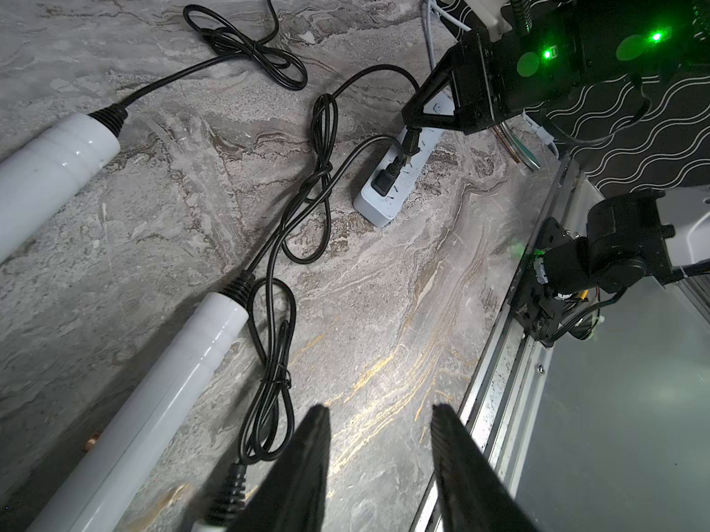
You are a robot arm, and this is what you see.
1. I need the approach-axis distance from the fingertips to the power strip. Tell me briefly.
0.234 m forward.
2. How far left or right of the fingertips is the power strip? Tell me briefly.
About 0.007 m left, I think.
